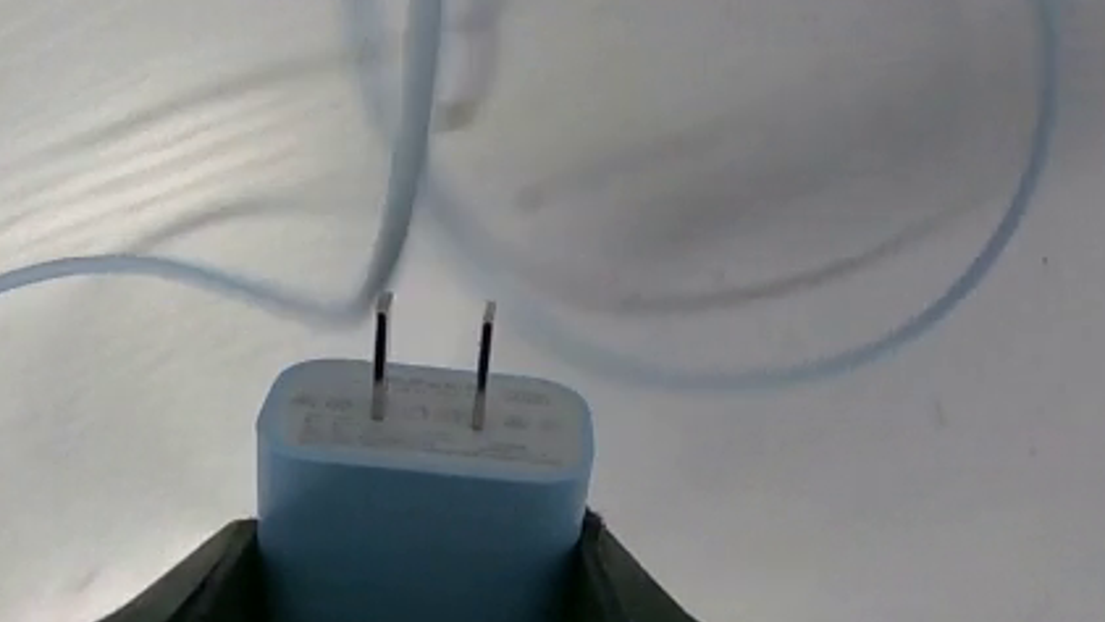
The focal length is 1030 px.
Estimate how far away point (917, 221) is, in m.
0.228
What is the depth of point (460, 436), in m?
0.127
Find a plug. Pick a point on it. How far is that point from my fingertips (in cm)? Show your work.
Where the fingertips would meet: pixel (414, 548), depth ≈ 14.9 cm
Plug: pixel (421, 492), depth ≈ 12.3 cm
Ahead = object depth - fingertip depth = 12.3 - 14.9 = -2.6 cm
Right of the fingertips ≈ 0.2 cm
Down from the fingertips ≈ -1.0 cm
Distance = sqrt(ahead^2 + right^2 + down^2) = sqrt((-2.6)^2 + 0.2^2 + (-1.0)^2) = 2.8 cm
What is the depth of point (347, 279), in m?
0.239
